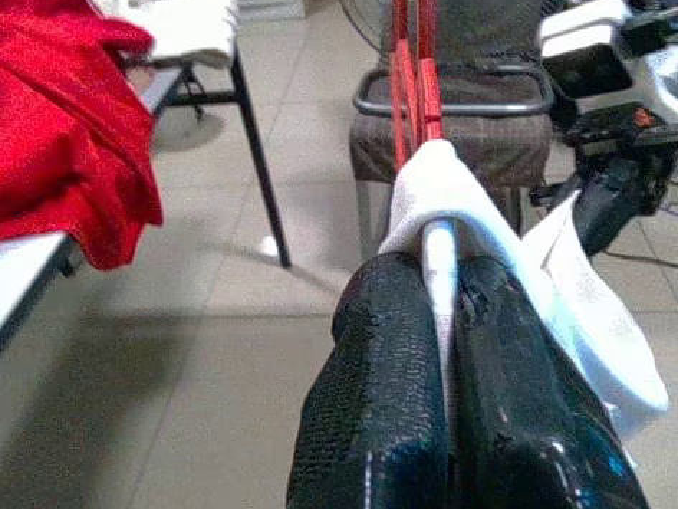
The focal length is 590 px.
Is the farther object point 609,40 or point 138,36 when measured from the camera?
point 138,36

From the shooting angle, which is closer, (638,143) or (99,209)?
(638,143)

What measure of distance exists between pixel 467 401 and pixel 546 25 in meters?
0.306

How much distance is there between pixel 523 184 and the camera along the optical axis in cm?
120.9

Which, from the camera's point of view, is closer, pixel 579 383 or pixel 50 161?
pixel 579 383

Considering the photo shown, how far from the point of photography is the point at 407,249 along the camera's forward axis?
86 millimetres

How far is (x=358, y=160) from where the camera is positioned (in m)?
1.237

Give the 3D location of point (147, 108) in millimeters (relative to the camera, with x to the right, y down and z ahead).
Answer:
(-219, -168, 683)

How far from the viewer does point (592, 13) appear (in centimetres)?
29.5

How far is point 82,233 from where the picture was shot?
53.9 cm

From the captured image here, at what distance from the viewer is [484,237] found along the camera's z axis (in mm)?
85

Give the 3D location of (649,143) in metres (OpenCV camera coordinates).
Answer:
(0.159, -0.057, 0.284)

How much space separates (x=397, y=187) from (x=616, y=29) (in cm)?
25.5

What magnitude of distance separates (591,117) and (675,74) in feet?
0.193

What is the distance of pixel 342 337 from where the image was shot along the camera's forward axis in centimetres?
7.2

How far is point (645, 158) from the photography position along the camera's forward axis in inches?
11.38

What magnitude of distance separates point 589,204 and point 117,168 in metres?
0.462
